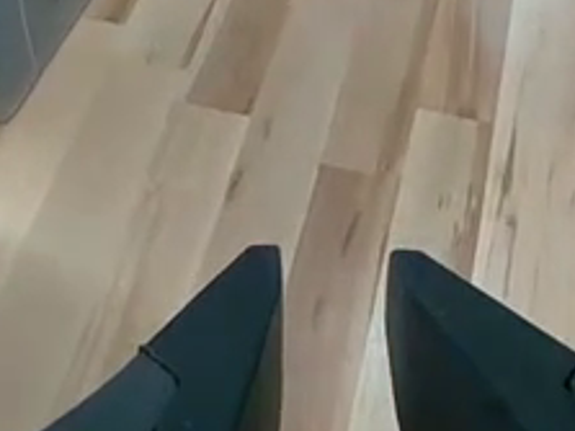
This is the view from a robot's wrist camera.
The z-distance from the camera to point <328, 83> is 478 millimeters.
Measured in 3D, the distance from point <328, 83> to point <519, 383> is 416 millimeters.
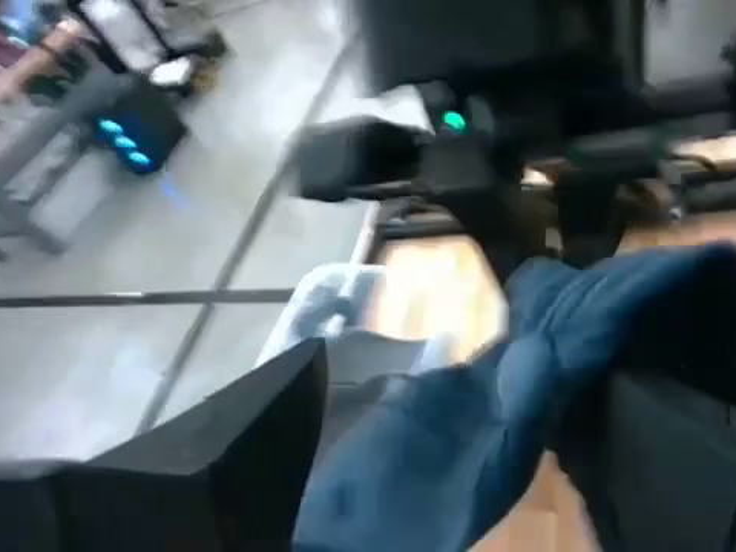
The z-distance from the camera to point <178, 82> is 3796 millimeters.
Measured in 3D, the distance from point <108, 430> to point <178, 82> is 2734 millimeters.
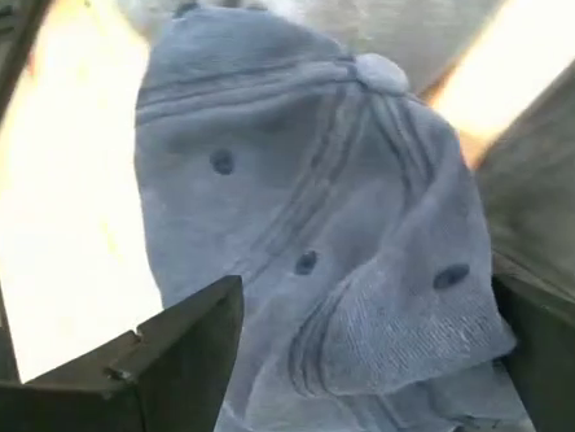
The z-distance from the camera to point <523, 51> is 146 millimeters.
Measured in 3D, the distance from point <210, 404> to point <220, 356> is 9 millimeters.
